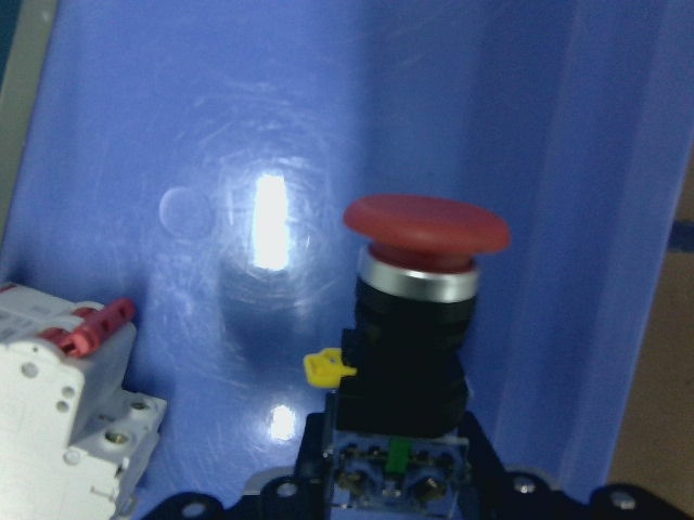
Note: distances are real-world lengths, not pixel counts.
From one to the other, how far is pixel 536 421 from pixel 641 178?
0.297 ft

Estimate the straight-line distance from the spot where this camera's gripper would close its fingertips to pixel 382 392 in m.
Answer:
0.040

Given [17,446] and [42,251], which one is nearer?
[17,446]

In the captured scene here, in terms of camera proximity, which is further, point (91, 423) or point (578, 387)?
point (578, 387)

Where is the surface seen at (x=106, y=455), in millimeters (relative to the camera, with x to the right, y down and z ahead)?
(-73, 59, 150)

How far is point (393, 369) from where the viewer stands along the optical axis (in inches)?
5.06

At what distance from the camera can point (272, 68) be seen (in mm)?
151

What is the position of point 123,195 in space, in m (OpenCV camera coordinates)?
(-0.073, -0.020, 0.159)

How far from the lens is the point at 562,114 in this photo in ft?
0.509

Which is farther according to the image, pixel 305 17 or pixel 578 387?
pixel 578 387

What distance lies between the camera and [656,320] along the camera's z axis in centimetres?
17.6

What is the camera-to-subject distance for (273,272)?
0.545 ft

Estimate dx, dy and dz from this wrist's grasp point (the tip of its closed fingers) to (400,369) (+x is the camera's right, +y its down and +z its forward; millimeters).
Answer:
(1, -30, -32)

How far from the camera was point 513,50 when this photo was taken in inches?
5.93

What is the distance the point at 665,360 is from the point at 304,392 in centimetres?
13.0

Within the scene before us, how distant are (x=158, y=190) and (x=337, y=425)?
3.62 inches

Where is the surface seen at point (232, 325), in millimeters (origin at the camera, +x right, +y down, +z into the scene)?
(-40, 23, 170)

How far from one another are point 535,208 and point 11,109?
0.163 meters

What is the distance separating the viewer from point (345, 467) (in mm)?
130

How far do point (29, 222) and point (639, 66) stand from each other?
0.197 m

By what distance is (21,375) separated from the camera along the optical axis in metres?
0.137

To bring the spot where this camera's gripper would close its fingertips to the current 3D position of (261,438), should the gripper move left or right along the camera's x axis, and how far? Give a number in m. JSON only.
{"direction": "left", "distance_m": 0.044}

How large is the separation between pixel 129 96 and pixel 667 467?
23.1 centimetres

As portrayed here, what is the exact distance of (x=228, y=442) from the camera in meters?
0.181

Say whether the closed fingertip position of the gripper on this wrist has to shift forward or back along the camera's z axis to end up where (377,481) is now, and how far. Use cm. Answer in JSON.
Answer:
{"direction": "back", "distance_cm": 3.1}
